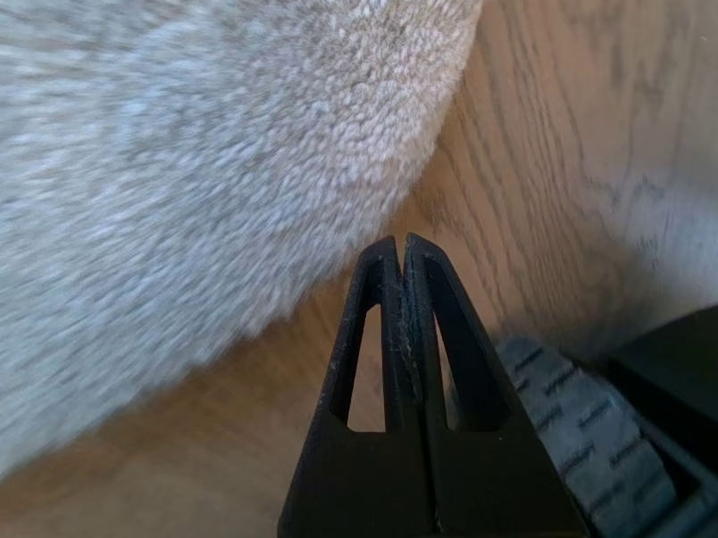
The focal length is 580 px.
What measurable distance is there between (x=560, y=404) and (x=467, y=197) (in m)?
0.119

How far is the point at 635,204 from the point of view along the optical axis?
0.412 metres

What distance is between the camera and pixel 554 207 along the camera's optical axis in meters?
0.351

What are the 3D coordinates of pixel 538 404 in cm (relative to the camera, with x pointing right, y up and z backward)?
(9.4, -7.2, -30.4)

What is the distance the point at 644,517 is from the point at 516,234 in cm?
16.1

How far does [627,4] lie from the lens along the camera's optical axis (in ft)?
0.966

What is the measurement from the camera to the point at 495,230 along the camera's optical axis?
326mm

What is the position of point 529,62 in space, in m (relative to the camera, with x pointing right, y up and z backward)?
(0.080, 0.097, -0.274)

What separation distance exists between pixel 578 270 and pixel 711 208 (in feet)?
0.584

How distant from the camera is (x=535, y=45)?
10.65 inches

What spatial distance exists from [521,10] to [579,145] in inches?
4.24

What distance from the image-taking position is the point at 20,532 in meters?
0.244

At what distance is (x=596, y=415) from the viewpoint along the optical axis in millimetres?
299

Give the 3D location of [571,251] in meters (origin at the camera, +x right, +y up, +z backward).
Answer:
(0.144, 0.012, -0.393)

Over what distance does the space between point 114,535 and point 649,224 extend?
16.34 inches

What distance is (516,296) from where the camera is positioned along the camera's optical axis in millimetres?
378

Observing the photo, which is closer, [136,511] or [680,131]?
[136,511]

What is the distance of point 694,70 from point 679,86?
15 millimetres

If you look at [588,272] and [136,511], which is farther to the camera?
[588,272]

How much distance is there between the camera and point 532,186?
1.071ft
